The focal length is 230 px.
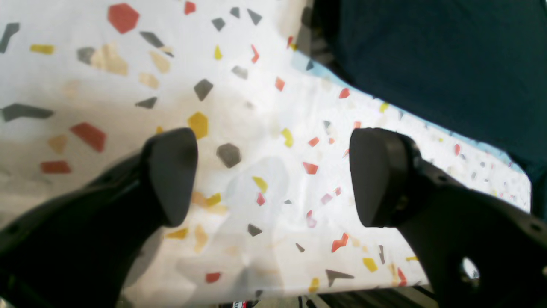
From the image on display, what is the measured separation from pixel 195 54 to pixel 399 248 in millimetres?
215

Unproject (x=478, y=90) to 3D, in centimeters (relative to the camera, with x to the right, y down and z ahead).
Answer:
(23.0, -7.7, 26.3)

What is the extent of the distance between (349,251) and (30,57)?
0.694 ft

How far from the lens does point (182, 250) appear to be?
122mm

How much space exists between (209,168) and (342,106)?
109 millimetres

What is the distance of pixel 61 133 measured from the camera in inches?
3.99

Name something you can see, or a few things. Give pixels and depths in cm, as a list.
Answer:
- t-shirt (449,65): 23.8 cm

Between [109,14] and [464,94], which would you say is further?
[464,94]

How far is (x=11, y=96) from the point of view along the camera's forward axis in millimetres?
94

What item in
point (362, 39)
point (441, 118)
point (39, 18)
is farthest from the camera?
point (441, 118)

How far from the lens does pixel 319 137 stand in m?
0.167

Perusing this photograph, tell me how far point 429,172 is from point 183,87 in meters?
0.119

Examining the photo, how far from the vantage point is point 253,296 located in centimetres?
13.5

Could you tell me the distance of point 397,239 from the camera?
20.0 cm

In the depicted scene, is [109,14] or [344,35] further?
[344,35]

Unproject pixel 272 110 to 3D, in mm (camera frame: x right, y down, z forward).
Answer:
(-4, -30, 150)

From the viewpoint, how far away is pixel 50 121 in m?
0.100

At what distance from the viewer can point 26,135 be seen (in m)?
0.096
